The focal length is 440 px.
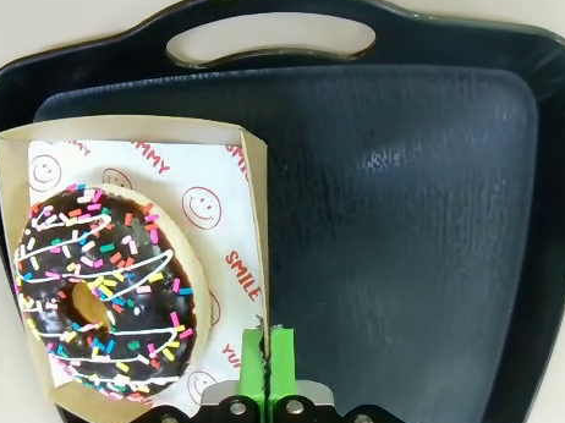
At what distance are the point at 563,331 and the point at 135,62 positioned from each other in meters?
0.277

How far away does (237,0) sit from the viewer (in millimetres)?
145

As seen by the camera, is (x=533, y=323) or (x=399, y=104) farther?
(x=533, y=323)

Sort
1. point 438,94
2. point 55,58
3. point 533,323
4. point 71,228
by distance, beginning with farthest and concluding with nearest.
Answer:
point 533,323 > point 438,94 > point 55,58 > point 71,228

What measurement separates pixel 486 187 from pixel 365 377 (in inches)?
4.86

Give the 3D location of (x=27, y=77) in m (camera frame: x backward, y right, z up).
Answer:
(-0.173, -0.115, 0.063)

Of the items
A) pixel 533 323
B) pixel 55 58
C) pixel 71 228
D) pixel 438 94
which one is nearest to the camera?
pixel 71 228

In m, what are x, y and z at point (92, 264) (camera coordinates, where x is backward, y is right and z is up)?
(-0.143, -0.066, -0.018)

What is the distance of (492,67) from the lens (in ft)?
0.581

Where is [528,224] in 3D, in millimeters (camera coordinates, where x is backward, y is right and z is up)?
(-202, 125, -5)

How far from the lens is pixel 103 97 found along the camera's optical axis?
0.626 ft

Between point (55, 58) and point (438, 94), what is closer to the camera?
point (55, 58)

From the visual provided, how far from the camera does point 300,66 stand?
0.184m

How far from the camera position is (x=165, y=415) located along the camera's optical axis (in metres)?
0.095

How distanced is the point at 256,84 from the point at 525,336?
19.2 centimetres

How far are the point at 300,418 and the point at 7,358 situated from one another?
259mm

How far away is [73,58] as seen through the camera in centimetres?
16.6

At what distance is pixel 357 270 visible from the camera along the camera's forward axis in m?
0.214

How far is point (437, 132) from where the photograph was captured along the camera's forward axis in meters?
0.191

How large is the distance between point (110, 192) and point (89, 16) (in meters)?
0.098

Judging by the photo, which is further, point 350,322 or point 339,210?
point 350,322

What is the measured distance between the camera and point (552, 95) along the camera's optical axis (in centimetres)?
17.3

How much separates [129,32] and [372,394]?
0.227 meters
